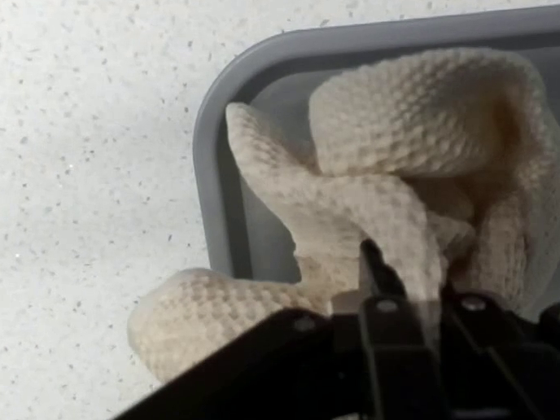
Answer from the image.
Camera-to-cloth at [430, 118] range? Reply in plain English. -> Depth: 15.6 centimetres.
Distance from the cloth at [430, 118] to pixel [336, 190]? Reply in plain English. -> Approximately 3.1 centimetres.
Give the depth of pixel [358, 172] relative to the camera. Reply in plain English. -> Maybe 16.0 centimetres.
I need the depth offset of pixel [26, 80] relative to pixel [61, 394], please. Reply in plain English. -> Just about -6.5 centimetres.
